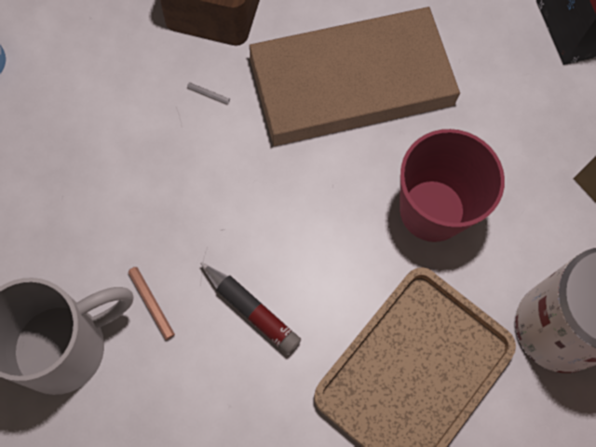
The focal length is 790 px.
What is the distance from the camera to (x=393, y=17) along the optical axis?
27.34 inches

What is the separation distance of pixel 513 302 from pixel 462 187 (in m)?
0.10

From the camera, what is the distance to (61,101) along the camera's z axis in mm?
687

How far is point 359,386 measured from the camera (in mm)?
616

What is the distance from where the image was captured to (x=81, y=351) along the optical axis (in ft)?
1.83

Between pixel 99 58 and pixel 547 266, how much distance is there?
427 mm

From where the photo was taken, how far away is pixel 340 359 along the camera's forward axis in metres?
0.61

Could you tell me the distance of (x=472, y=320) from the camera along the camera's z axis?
0.64 m

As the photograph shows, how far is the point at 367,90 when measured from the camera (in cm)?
67.1

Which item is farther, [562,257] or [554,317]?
[562,257]

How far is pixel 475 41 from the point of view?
71.8 cm

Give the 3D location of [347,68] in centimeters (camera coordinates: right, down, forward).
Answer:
(4.3, -13.3, 67.7)

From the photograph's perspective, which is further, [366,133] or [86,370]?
[366,133]

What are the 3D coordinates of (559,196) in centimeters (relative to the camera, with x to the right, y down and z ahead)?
(22.3, -2.3, 67.4)

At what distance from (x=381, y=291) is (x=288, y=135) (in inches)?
5.98

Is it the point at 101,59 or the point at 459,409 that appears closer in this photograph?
the point at 459,409

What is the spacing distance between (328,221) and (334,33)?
0.542ft

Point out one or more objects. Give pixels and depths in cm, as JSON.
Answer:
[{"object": "box", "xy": [353, 75], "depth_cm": 67.5}, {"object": "mug", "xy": [49, 333], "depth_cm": 62.0}]
